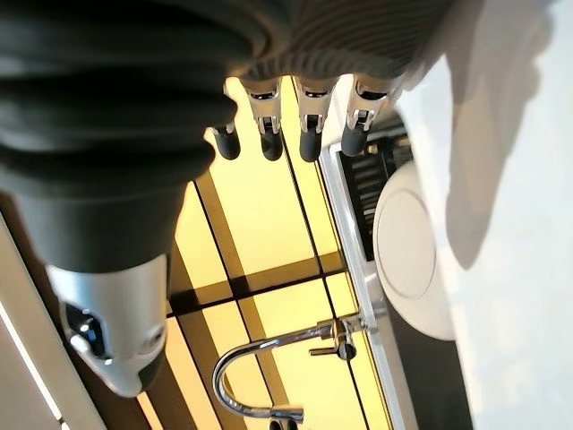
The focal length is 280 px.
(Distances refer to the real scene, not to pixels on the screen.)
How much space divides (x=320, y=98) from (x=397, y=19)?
0.055 m

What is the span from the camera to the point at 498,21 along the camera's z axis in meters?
0.061

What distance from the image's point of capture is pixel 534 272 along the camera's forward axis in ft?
0.225

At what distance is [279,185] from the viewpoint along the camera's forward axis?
0.668 metres

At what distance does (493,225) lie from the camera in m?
0.076

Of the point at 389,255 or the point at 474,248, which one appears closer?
the point at 474,248

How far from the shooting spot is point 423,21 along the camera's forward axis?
0.072m

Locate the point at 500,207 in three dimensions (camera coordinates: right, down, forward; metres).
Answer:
(0.059, -0.005, 0.073)

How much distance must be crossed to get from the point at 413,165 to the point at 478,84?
21.4cm

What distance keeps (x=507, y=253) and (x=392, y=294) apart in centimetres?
22.8

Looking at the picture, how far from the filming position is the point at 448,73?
0.257 feet

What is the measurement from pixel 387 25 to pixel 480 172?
45mm

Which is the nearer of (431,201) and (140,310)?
(140,310)

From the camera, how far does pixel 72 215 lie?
0.050 m

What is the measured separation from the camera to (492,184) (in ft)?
0.241

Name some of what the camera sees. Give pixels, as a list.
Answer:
- plate (407,246)
- chrome faucet (260,346)

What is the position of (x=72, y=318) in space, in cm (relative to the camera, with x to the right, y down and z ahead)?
(-4.4, 2.0, 6.2)

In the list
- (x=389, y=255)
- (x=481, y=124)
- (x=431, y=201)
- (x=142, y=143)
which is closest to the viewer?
(x=142, y=143)
